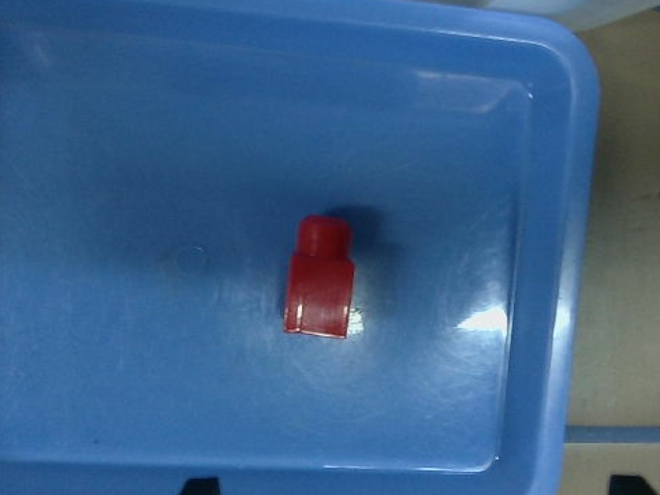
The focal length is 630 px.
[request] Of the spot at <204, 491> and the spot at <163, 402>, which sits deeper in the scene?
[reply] the spot at <163, 402>
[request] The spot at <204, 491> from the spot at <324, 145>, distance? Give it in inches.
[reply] approximately 8.6 inches
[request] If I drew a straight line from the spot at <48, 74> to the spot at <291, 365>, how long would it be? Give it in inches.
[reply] approximately 7.4 inches
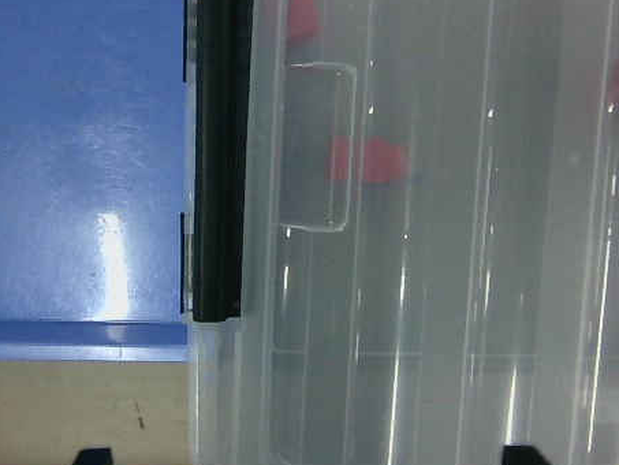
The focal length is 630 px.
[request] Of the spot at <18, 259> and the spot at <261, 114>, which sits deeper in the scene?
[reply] the spot at <18, 259>
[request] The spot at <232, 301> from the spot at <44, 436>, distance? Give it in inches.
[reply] approximately 10.9 inches
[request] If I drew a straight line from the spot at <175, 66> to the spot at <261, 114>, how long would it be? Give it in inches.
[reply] approximately 7.1 inches
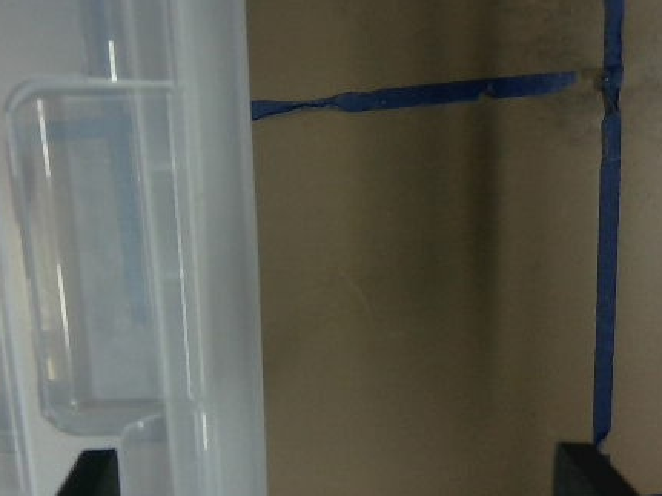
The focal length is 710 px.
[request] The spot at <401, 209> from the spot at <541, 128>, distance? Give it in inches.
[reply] approximately 3.1 inches
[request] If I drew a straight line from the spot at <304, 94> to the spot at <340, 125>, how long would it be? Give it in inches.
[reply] approximately 0.9 inches
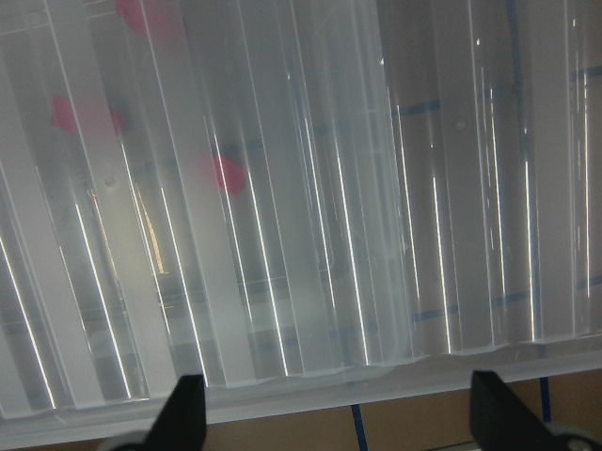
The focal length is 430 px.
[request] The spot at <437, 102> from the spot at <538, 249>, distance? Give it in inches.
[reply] approximately 5.4 inches
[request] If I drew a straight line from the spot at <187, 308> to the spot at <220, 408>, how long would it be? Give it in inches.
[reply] approximately 3.5 inches
